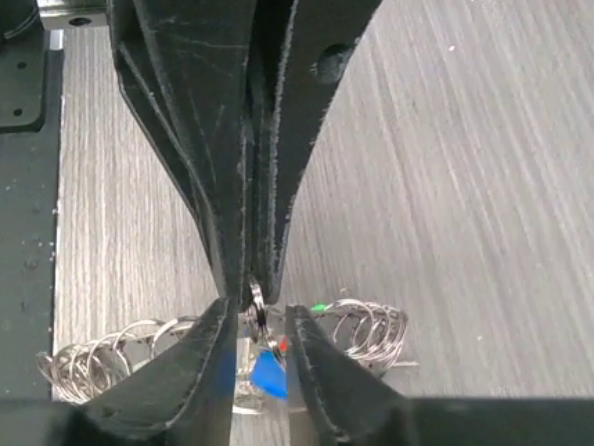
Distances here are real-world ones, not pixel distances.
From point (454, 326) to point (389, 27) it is 0.229 meters.
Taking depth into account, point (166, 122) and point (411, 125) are 0.272 meters apart.
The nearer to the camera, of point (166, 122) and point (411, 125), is point (166, 122).
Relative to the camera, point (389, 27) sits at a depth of 0.417 meters.
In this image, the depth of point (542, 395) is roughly 0.323 meters.
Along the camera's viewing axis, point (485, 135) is 0.382 meters out.
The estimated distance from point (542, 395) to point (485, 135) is 0.174 meters.
